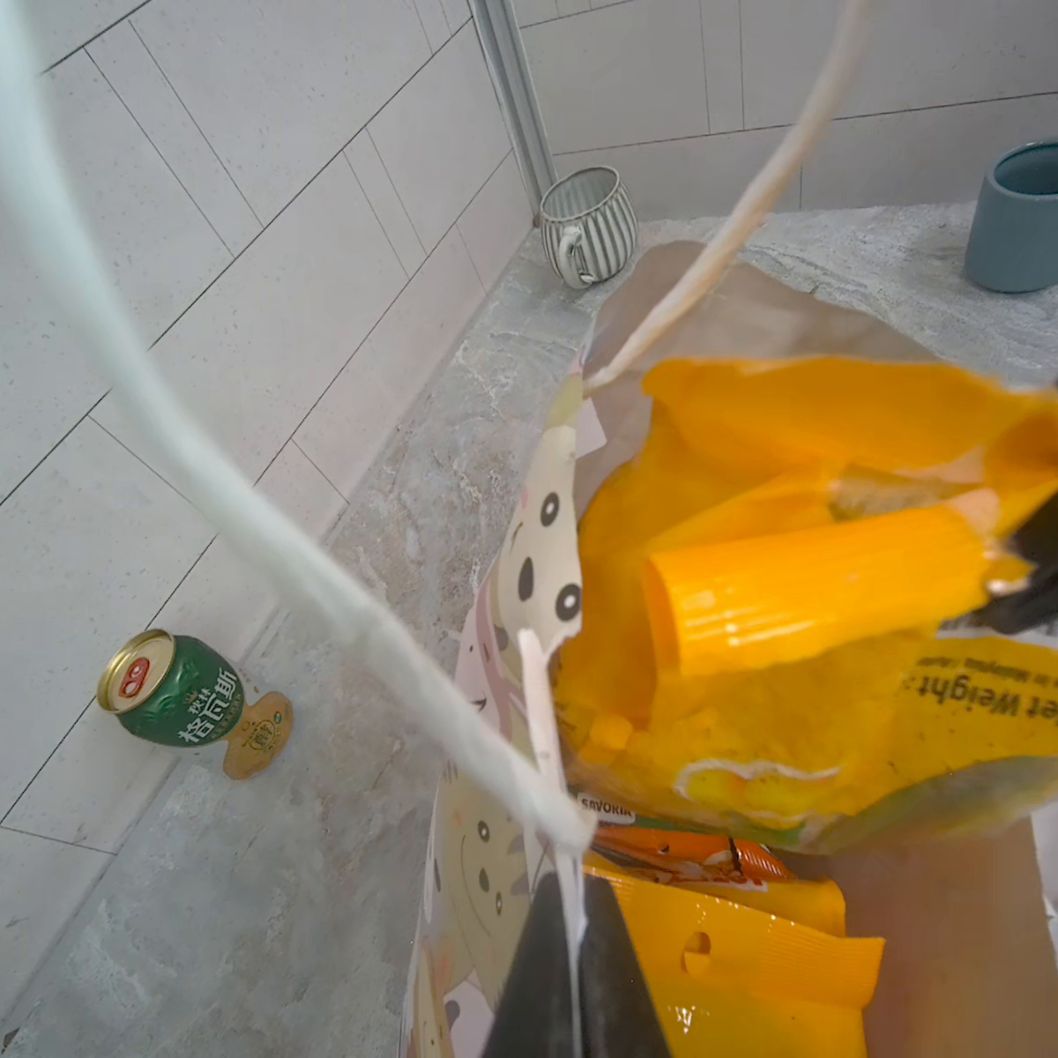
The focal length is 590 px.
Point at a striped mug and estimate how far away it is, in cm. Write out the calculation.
Pixel: (584, 207)
Opposite edges: (568, 176), (606, 279)
Size in the image = sqrt((606 - 568)^2 + (279 - 176)^2) = 110 px
Actual size ≈ 11.4 cm
Distance = focal length * actual size / size in the image = 590 * 11.4 / 110 = 61.1 cm
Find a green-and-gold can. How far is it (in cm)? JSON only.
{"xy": [172, 689], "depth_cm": 36.5}
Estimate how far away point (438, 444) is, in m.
0.582
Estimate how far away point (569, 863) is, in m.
0.086
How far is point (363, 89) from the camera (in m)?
0.535
